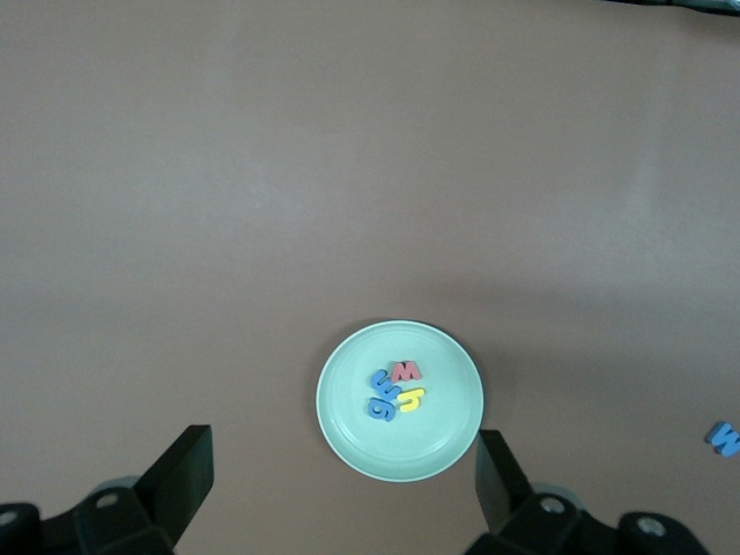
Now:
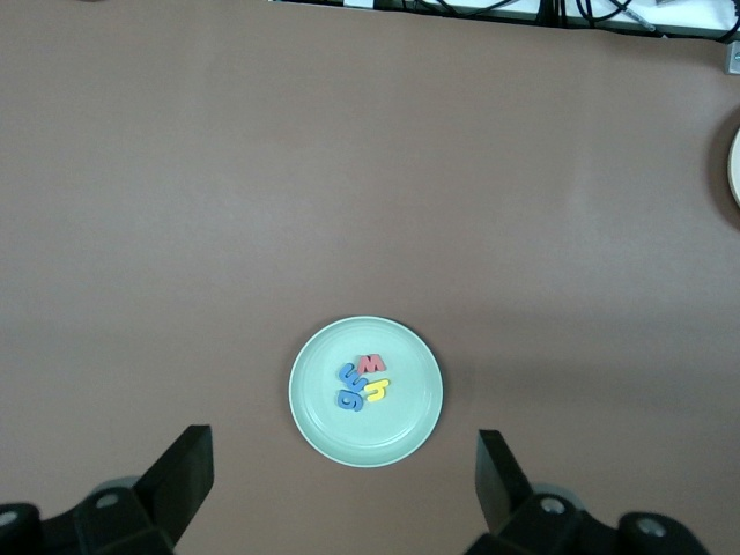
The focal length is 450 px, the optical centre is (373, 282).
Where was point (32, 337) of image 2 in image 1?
[41, 328]
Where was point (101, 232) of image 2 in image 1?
[115, 218]
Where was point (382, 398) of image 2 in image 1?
[416, 408]
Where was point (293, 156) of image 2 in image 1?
[328, 141]
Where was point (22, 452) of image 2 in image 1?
[29, 450]
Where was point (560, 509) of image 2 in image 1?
on the gripper
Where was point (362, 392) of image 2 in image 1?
[395, 401]
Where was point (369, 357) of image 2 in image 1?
[404, 364]
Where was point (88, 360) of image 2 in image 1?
[100, 355]
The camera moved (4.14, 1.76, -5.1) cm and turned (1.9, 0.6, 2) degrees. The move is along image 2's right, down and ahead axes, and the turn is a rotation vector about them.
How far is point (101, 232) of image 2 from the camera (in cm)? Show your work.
In image 1: (115, 218)
Lens distortion: small
Corrected for the turn = (115, 218) rotated by (-1.9, -0.6, -2) degrees = (108, 242)
Parallax in y = 242 - 232 = 10 px
Pixels from centre = 242 - 282 = -40 px
Depth = (focal length × move down - pixels from centre × move ahead) / parallax = (450 × 1.76 - (-40) × (-5.1)) / 10 = (792 - 204) / 10 = 588 / 10 = 58.8 cm
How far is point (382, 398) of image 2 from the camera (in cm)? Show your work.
In image 1: (416, 408)
Lens distortion: small
Corrected for the turn = (416, 408) rotated by (-1.9, -0.6, -2) degrees = (416, 423)
Parallax in x = 416 - 382 = 34 px
Pixels from centre = 416 - 373 = 43 px
Depth = (focal length × move right - pixels from centre × move ahead) / parallax = (450 × 4.14 - 43 × (-5.1)) / 34 = (1863 - (-219.3)) / 34 = 2082.3 / 34 = 61.2 cm
